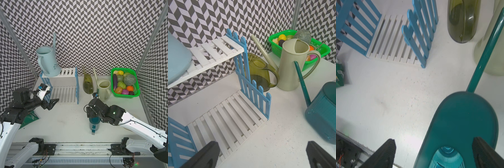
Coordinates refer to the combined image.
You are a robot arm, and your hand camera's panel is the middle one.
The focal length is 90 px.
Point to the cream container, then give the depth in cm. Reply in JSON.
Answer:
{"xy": [291, 65], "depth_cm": 42.0}

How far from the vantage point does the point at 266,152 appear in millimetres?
342

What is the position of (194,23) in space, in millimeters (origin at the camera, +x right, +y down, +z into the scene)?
(-247, -241, 419)

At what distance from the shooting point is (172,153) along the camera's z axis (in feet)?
0.74

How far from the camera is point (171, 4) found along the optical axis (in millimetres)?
355

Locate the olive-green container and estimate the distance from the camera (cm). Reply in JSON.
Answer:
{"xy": [259, 72], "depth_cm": 48.9}

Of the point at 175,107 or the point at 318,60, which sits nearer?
the point at 318,60

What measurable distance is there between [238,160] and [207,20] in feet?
1.85

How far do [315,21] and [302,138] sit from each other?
2.459ft

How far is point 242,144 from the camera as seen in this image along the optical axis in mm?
362

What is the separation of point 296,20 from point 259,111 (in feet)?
2.58

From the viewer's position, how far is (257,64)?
18.56 inches

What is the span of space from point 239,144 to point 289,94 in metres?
0.33

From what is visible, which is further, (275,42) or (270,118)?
(275,42)

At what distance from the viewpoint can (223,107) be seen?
1.543ft

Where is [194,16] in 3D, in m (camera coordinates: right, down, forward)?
(-0.237, -0.262, 0.409)

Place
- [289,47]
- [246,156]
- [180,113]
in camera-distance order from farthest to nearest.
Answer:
1. [180,113]
2. [289,47]
3. [246,156]

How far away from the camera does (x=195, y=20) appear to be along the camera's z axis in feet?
1.37

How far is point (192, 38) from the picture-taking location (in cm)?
44.0
